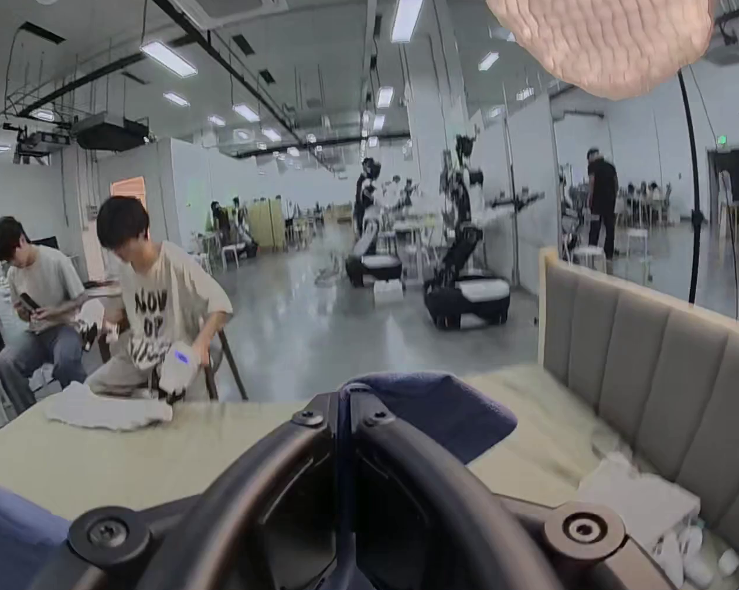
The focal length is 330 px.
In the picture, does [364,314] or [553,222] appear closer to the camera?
[553,222]

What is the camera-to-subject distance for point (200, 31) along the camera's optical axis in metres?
3.243

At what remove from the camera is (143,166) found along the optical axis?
5.841 meters

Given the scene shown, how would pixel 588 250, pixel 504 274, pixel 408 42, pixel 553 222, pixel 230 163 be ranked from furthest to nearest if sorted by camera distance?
pixel 230 163, pixel 408 42, pixel 504 274, pixel 588 250, pixel 553 222

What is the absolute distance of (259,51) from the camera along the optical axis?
5.652m

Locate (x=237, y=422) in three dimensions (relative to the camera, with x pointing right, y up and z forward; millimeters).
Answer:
(-397, -401, 930)

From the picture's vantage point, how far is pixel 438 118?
17.441ft

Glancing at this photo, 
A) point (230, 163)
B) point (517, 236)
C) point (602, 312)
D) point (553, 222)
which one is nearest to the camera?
point (602, 312)

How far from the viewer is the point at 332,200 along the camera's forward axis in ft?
23.165

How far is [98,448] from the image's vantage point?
0.723 metres

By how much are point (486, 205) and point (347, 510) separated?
2867mm

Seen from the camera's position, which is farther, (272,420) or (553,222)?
(553,222)

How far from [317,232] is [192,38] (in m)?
4.548

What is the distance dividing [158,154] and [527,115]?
7.044 meters

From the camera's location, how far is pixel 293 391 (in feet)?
6.647

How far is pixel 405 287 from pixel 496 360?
202.8 centimetres

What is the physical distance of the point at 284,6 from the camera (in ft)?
8.106

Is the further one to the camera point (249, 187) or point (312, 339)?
point (249, 187)

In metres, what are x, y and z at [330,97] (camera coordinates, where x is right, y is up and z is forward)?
(-0.896, 4.718, 6.986)

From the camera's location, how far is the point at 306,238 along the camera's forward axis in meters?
6.970

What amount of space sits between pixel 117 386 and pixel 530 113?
336.9 centimetres

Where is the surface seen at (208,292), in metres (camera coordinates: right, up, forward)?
(-0.629, -0.004, 1.206)

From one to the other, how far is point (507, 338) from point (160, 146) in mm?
7393
